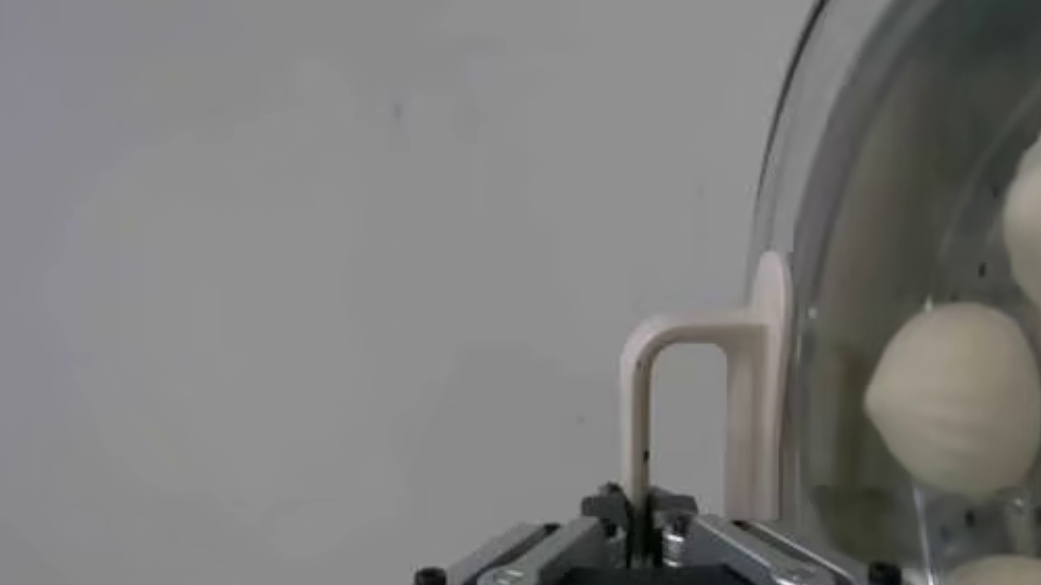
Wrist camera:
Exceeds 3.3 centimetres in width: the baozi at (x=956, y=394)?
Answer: Yes.
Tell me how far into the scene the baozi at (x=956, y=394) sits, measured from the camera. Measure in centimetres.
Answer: 25.6 centimetres.
